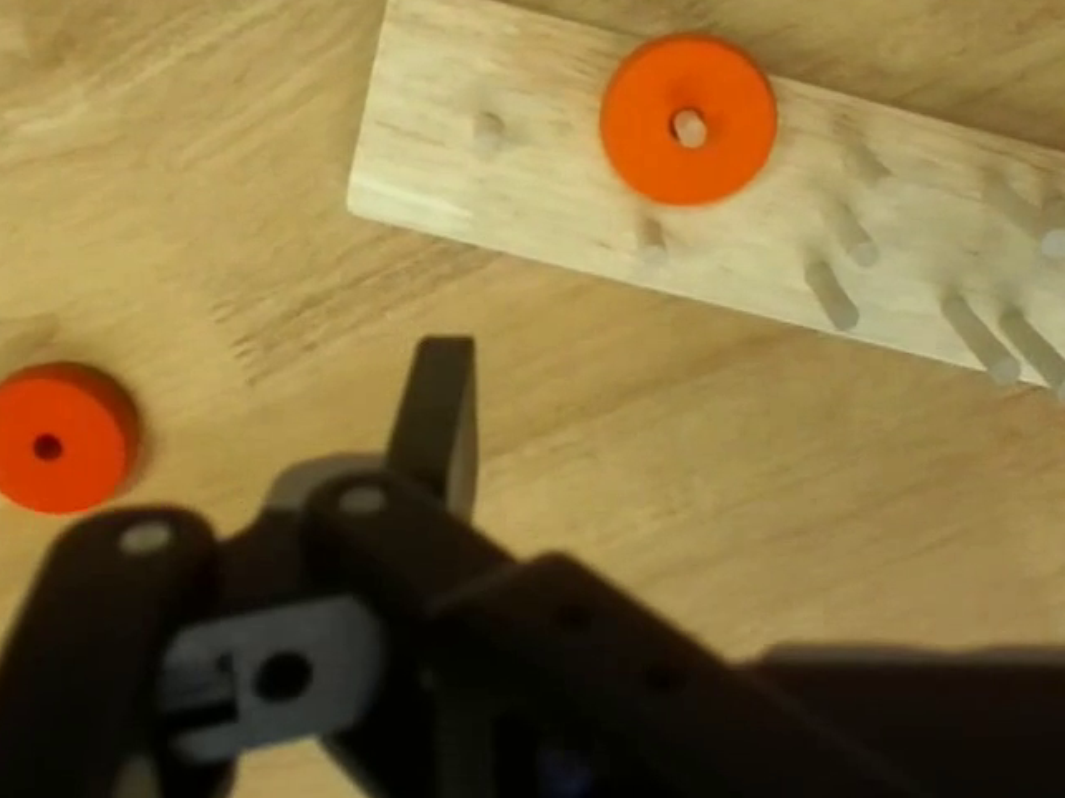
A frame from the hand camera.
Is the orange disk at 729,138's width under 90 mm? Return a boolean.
True
